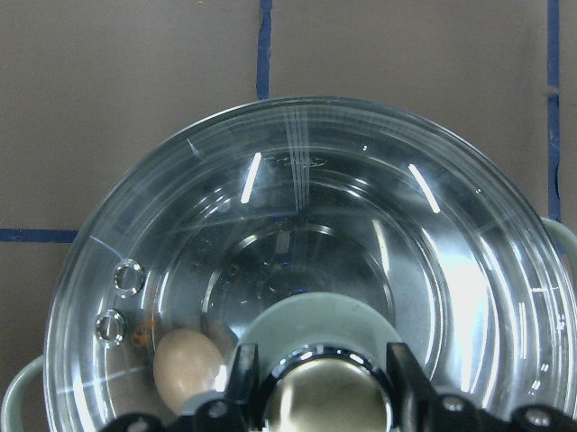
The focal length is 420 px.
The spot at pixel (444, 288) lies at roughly 26.9 cm from the camera.
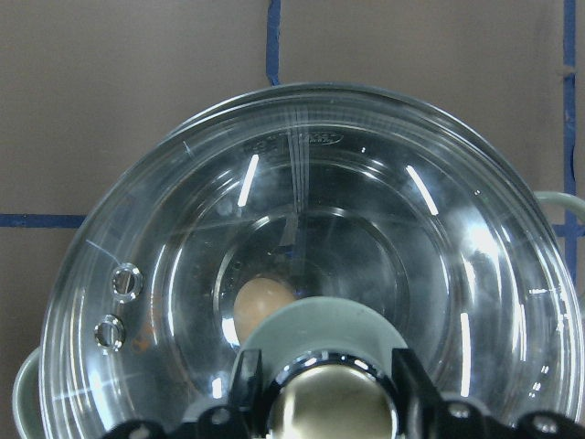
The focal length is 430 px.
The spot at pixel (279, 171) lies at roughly 25.7 cm from the camera.
